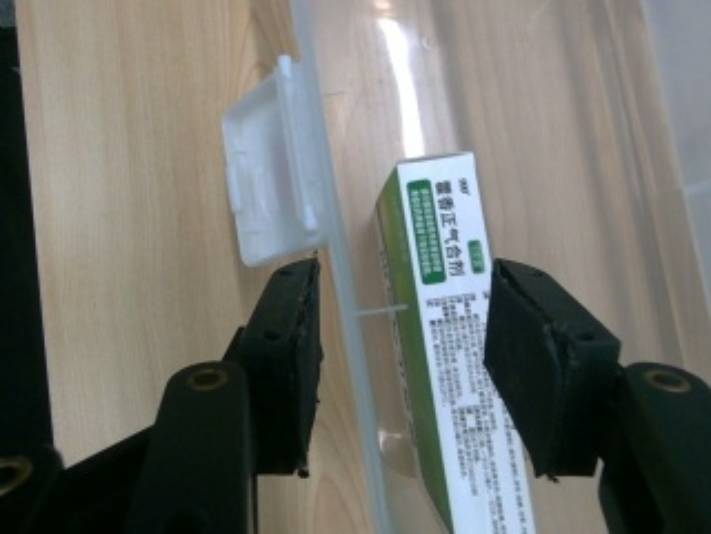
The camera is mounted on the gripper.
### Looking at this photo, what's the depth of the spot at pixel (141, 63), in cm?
Somewhere near 26.2 centimetres.

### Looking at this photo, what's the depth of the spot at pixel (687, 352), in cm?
Somewhere near 26.2 centimetres.

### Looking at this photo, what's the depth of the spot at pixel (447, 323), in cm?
Somewhere near 16.2 centimetres.

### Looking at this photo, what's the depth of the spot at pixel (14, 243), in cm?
Somewhere near 30.2 centimetres.

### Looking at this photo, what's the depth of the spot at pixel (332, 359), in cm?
Somewhere near 25.3 centimetres.

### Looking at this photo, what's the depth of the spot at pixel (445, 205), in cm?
Somewhere near 16.6 centimetres.

